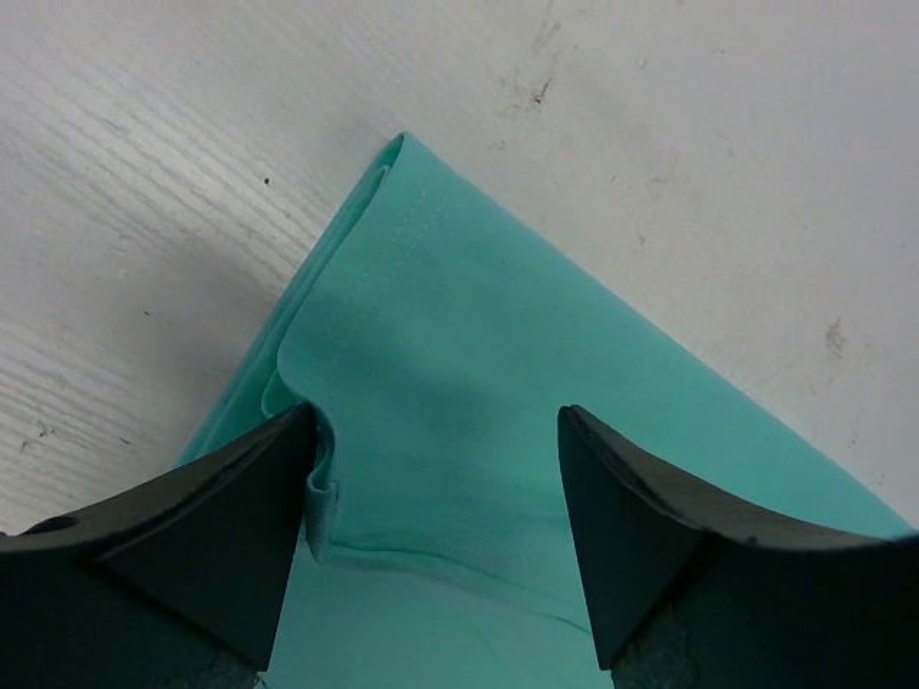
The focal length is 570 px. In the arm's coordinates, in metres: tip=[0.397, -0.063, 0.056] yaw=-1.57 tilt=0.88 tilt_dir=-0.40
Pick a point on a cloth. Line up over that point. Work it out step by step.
Cloth: pixel (438, 333)
Going straight down, the gripper lands at: (394, 393)
Gap right in the picture ≈ 0.014 m
Gap up in the picture ≈ 0.019 m
Picture right, in the arm's axes = (cos(yaw), sin(yaw)) = (cos(-1.57), sin(-1.57)) = (0.001, -1.000)
Picture up, in the arm's axes = (-sin(yaw), cos(yaw)) = (1.000, 0.001)
Move = gap right * picture right + gap up * picture up = 0.014 * (0.001, -1.000) + 0.019 * (1.000, 0.001) = (0.019, -0.014) m
Target = tip + move = (0.397, -0.063) + (0.019, -0.014) = (0.416, -0.077) m
Distance to move = sqrt(0.019^2 + (-0.014)^2) = 0.024 m
Lined up already (within 0.02 m)? 0.024 >= 0.02, so no
